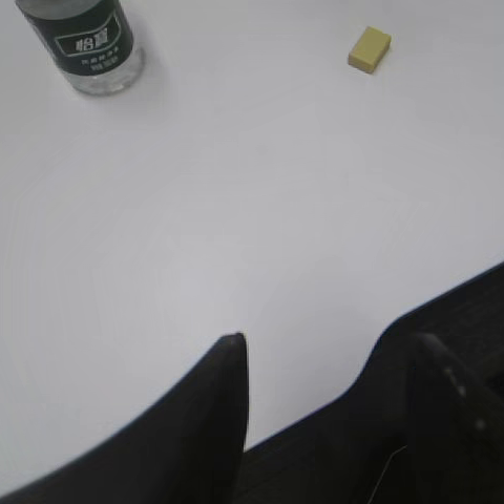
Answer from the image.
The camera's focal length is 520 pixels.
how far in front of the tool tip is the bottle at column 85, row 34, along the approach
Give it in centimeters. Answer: 24.3cm.
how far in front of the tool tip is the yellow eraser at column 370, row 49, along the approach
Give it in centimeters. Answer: 30.9cm.
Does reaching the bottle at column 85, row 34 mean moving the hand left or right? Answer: Left.
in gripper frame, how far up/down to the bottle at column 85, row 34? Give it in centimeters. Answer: 7.6cm up.
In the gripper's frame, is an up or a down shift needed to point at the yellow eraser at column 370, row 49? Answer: Up.
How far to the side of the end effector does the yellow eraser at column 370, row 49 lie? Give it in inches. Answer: 1.4in to the right.
